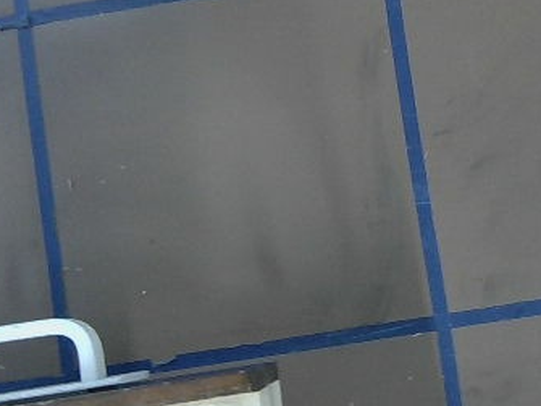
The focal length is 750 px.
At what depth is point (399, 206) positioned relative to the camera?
18.76 inches

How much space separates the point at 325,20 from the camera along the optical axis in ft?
1.606

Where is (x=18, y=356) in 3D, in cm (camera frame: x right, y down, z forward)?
(-16.3, 10.0, 50.3)

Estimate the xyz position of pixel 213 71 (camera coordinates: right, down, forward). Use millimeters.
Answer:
(-36, -85, 497)

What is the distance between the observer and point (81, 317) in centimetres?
50.0

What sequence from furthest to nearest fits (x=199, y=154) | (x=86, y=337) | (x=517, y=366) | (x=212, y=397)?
(x=199, y=154) > (x=517, y=366) > (x=86, y=337) > (x=212, y=397)

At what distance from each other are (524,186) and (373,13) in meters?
0.148

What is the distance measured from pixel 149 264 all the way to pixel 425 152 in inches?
7.59

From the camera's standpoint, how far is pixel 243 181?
491 mm

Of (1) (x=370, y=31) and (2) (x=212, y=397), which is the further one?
(1) (x=370, y=31)

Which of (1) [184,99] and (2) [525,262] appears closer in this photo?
(2) [525,262]

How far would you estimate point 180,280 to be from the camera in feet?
1.616

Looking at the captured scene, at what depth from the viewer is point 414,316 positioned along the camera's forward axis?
47.2cm

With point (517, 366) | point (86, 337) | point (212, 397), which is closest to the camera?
point (212, 397)

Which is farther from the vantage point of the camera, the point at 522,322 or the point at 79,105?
the point at 79,105

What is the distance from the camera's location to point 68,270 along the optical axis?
0.502 metres

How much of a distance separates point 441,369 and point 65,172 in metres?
0.275

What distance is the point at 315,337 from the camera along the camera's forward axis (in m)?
0.479

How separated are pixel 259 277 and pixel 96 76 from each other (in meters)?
0.169

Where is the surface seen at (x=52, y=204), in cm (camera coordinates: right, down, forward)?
(-14.1, 0.1, 50.6)

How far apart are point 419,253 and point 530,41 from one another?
0.504 feet

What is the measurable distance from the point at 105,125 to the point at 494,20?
0.857 ft

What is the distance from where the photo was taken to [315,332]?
0.479m
